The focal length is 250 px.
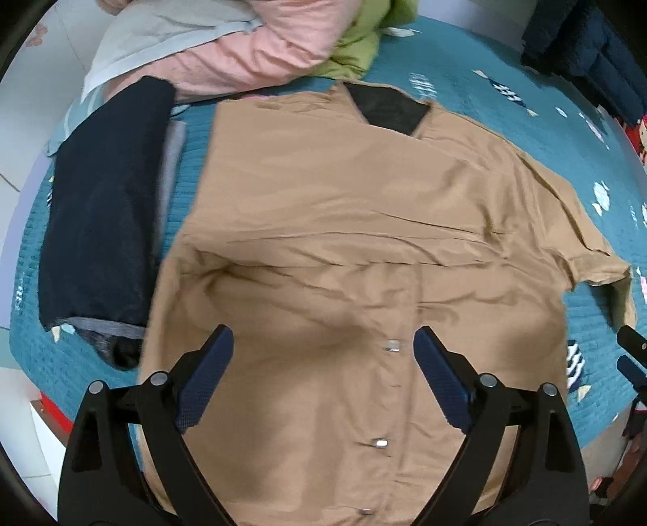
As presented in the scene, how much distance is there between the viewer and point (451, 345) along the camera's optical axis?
0.607ft

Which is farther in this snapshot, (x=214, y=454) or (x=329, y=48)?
(x=329, y=48)

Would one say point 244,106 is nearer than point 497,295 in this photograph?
No

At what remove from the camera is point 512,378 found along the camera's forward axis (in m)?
0.167

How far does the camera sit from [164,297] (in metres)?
0.176

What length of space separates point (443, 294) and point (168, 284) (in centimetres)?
23.5

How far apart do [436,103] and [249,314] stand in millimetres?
353

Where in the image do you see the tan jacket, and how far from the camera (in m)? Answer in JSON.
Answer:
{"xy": [344, 227], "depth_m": 0.212}

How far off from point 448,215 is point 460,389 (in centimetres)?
19.1

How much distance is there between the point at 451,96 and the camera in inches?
12.55

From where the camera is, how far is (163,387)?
60 millimetres

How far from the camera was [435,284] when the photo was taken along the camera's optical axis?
201 millimetres

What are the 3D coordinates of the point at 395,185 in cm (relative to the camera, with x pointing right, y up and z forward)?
(6.9, 7.5, 22.6)

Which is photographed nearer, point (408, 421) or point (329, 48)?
point (408, 421)

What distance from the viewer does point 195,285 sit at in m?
0.186

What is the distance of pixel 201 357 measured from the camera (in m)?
0.078

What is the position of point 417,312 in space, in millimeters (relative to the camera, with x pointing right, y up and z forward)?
(78, -42, 194)

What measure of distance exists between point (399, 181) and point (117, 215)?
0.267 m
